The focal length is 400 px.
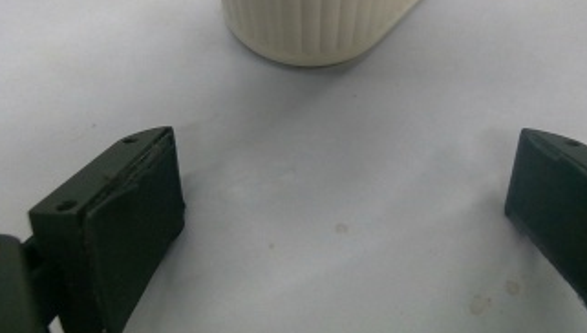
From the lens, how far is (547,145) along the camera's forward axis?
3.04 inches

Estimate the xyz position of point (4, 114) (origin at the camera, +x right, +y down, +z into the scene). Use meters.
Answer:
(-0.083, -0.015, 0.120)

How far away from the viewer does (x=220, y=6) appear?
134 millimetres

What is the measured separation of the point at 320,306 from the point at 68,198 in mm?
58

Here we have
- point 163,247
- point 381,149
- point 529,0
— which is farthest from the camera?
point 529,0

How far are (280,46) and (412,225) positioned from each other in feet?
0.201

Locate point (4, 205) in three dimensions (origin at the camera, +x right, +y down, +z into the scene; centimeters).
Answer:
(-7.5, 1.0, 10.8)

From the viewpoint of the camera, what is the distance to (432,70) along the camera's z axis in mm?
120

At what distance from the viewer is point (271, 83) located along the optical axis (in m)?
0.120

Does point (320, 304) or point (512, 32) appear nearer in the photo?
point (320, 304)

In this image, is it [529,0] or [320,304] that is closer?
[320,304]

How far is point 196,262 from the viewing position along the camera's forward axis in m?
0.099

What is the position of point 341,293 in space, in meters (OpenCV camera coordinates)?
(0.011, 0.030, 0.095)

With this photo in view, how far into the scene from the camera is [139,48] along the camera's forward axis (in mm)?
128

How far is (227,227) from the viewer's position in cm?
10.3

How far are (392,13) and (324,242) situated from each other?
2.76 inches

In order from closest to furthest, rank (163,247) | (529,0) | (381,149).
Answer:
(163,247), (381,149), (529,0)

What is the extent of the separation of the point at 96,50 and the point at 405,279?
0.376 feet

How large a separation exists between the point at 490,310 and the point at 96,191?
88 millimetres

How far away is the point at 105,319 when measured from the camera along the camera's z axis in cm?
6.7

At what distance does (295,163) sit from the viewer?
0.109 meters

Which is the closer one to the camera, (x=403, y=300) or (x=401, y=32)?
(x=403, y=300)

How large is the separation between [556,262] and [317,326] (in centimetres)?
5.3
